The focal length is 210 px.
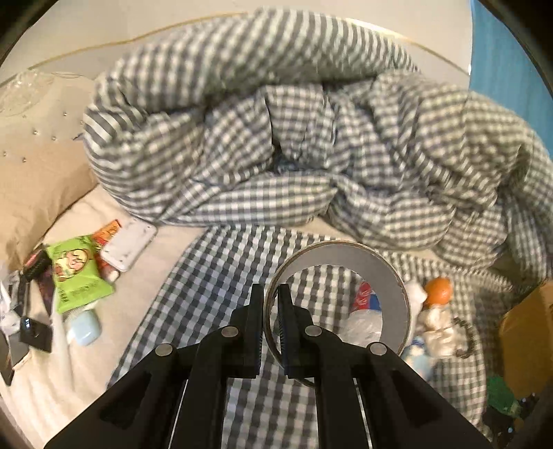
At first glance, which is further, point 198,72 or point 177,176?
point 177,176

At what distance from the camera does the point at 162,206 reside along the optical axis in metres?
0.294

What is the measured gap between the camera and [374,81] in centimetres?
25.9

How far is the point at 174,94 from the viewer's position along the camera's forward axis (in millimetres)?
194

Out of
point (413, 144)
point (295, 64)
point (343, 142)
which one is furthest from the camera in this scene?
point (343, 142)

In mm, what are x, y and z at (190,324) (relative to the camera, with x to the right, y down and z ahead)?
(-96, 108, 237)

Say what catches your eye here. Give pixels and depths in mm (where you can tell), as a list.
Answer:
- tape roll [366,263]: 122 mm
- lime-green packet [78,273]
- checked sheet [207,276]: 287 mm
- beige pillow [38,166]

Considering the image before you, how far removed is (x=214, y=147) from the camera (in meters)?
0.290

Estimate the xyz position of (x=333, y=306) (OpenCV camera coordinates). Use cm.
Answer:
(8.8, 9.5, 27.1)

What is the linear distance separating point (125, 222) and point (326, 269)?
0.362 meters

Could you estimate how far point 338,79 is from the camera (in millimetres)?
282

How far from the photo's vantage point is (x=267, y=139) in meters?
0.304

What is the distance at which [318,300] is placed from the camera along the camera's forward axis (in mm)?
278

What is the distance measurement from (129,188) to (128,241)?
0.116 meters

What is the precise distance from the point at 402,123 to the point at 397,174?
82 mm

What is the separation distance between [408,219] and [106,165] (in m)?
0.453

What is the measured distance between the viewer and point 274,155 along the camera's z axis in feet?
1.185

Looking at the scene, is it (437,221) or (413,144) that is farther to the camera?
(437,221)
